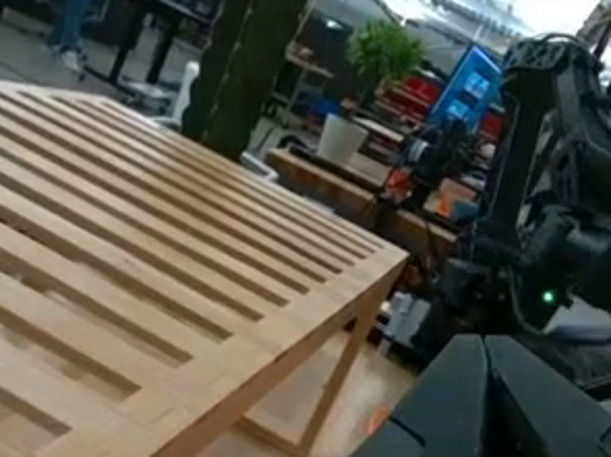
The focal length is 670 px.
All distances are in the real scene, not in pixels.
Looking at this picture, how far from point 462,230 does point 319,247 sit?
1.364 feet

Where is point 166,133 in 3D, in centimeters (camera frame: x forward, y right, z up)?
(50.1, -9.5, 6.7)

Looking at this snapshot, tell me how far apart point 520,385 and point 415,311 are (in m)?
0.767

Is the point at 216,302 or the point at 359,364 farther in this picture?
the point at 359,364

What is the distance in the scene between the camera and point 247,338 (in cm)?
23.3

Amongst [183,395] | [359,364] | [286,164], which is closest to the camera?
[183,395]

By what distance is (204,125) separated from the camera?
2.144 feet

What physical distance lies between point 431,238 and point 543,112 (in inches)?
38.27

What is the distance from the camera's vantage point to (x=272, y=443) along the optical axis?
0.491 metres

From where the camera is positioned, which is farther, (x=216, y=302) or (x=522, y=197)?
(x=522, y=197)

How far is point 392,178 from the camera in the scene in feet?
6.557

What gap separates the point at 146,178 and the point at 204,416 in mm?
206

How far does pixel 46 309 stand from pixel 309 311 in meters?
0.110

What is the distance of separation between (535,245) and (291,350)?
42.8 centimetres

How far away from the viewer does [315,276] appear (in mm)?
332

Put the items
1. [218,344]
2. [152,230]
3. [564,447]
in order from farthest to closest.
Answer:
1. [152,230]
2. [218,344]
3. [564,447]

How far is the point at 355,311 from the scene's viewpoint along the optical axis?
34.0cm

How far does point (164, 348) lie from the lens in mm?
207

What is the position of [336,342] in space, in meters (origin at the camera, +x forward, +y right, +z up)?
(0.719, 0.035, -0.122)

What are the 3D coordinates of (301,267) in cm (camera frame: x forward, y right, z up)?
(33.5, -0.1, -1.9)

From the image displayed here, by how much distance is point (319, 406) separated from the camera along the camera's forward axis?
48.6 cm

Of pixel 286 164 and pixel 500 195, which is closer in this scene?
pixel 500 195

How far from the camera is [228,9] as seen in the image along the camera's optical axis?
2.146 feet
